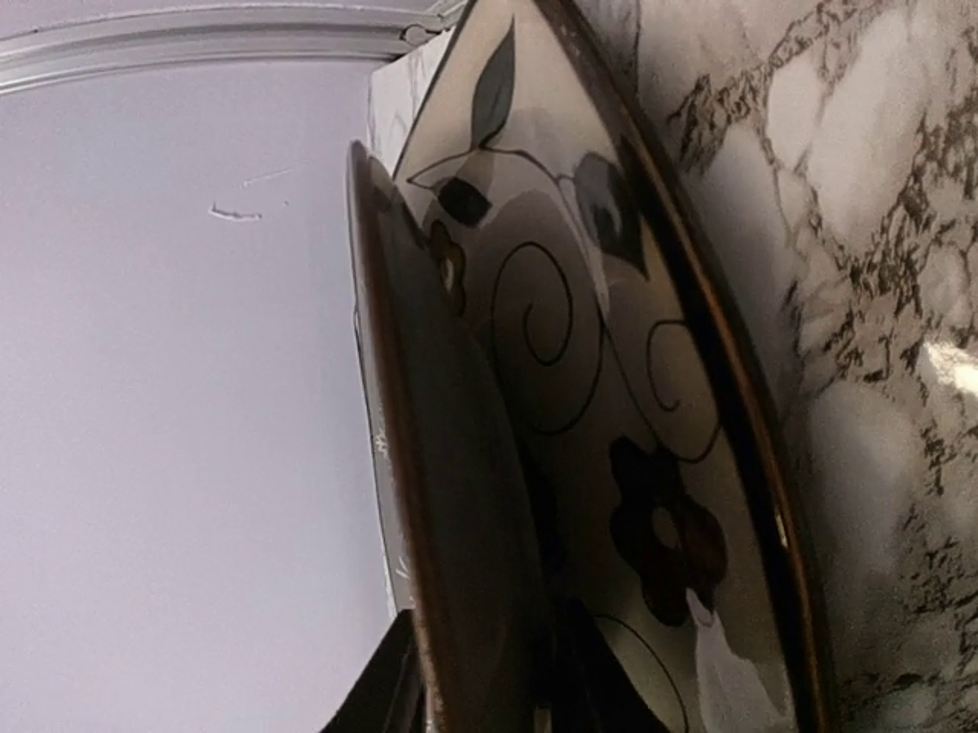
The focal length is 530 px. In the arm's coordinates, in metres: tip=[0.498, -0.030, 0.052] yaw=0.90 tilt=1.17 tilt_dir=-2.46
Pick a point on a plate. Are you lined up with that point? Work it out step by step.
Plate: pixel (586, 286)
Spot straight below the gripper: (613, 584)
Gap right in the image ≈ -0.016 m
Gap up in the image ≈ 0.062 m
Image right, in the arm's axes = (cos(yaw), sin(yaw)) = (cos(0.90), sin(0.90)) = (0.622, 0.783)
Image up, in the arm's axes = (-sin(yaw), cos(yaw)) = (-0.783, 0.622)
Move = gap right × image right + gap up × image up = -0.016 × (0.622, 0.783) + 0.062 × (-0.783, 0.622) = (-0.058, 0.026) m
Target = tip + move = (0.498, -0.030) + (-0.058, 0.026) = (0.440, -0.004) m
Distance to move = √((-0.058)² + 0.026²) = 0.064 m
Lined up (within 0.02 m)? 0.064 ≥ 0.02, so no
